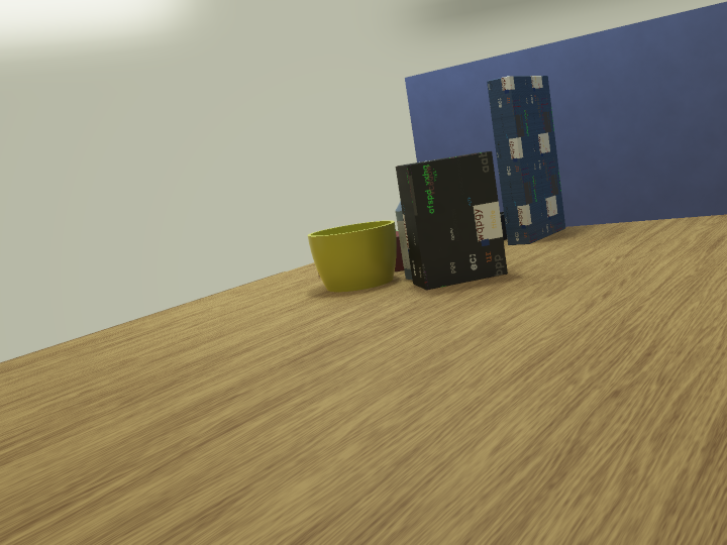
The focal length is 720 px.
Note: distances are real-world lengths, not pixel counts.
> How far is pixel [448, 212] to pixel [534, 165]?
32.5 cm
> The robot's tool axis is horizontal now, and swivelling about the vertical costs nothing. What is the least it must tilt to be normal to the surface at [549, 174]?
0°
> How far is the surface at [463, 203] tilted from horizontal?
90°
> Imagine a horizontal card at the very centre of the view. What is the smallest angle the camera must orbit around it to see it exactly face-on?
81°
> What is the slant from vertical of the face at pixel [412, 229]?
1°
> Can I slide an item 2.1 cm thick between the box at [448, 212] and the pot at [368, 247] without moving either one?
Yes
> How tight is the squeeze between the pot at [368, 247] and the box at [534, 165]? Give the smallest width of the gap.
21.6 cm
